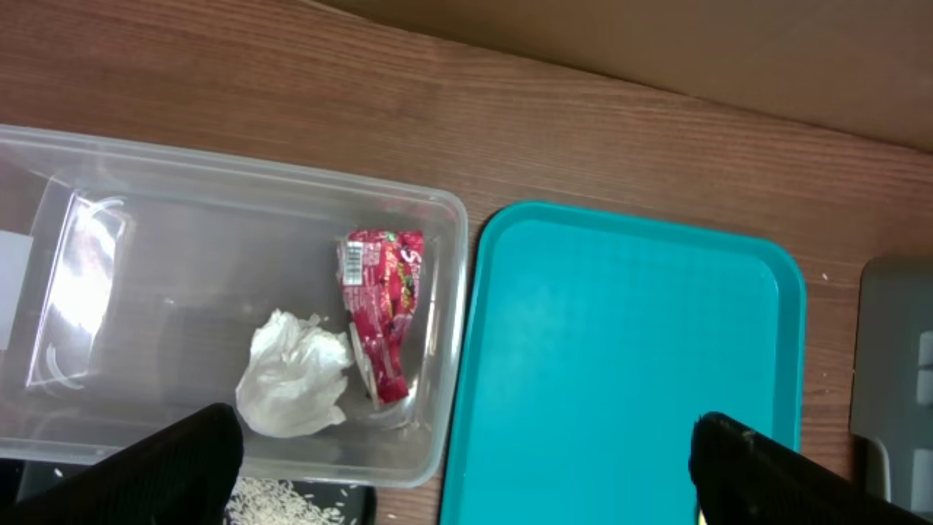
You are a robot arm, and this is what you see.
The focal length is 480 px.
Find the depth of the red snack wrapper at x=381, y=254. I need it in millimeters. No need to be exact.
372 mm.
Lateral shift needed to align the end effector with the red snack wrapper at x=381, y=254, in millimeters? No need to be exact.
Left: 68 mm.
